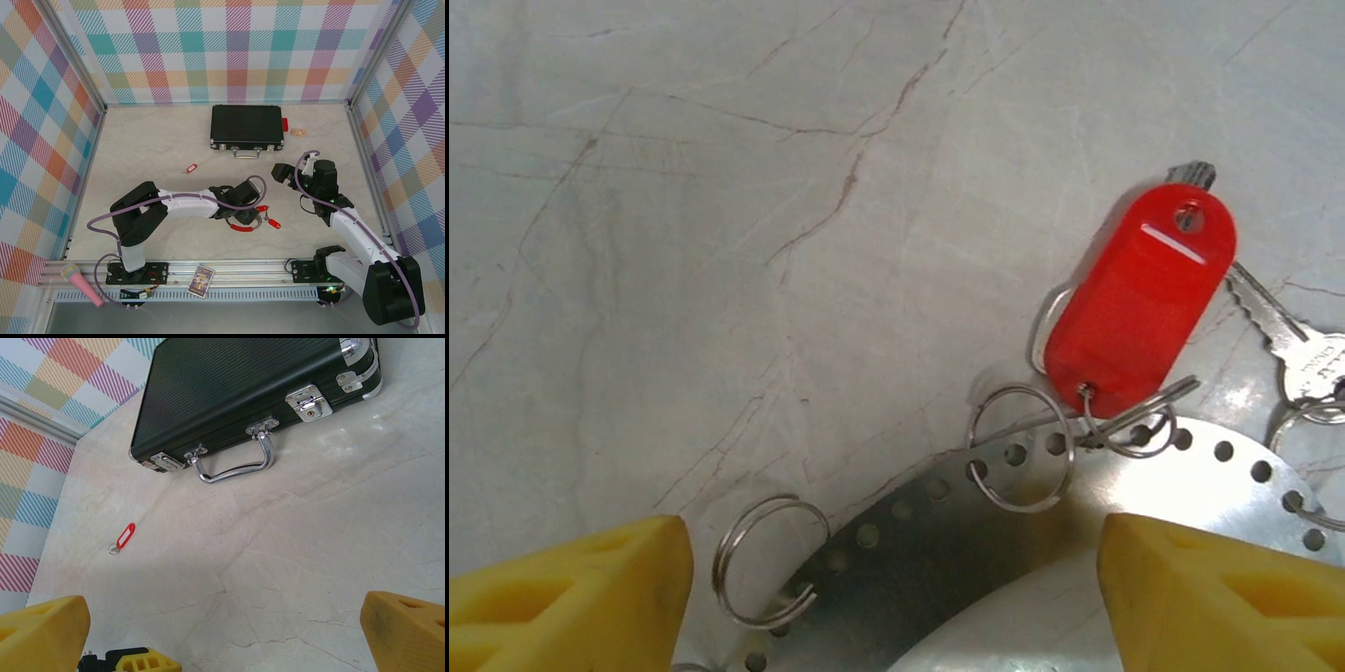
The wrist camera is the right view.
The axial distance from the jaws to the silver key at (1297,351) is 2.7 centimetres.
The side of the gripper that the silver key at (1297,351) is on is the right.
